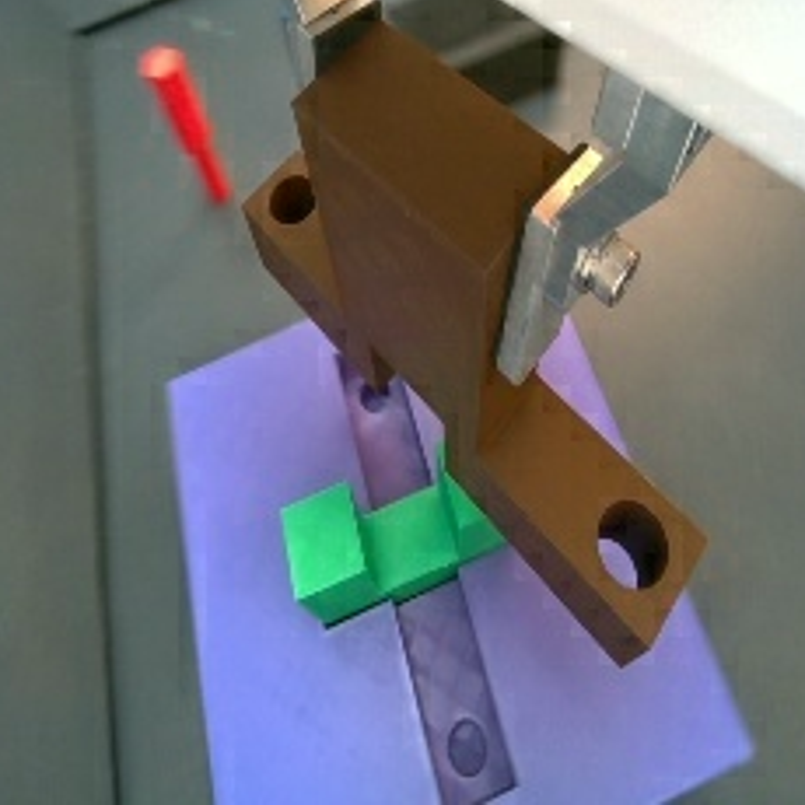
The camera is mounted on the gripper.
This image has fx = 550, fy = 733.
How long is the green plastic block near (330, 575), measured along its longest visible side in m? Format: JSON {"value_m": 0.056}
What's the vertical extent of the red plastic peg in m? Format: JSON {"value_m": 0.100}
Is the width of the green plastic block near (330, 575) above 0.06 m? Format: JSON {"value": false}
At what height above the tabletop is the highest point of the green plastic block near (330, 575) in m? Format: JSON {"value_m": 0.108}
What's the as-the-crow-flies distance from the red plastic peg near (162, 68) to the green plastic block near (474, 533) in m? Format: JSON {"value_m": 0.294}
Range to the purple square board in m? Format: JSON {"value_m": 0.257}
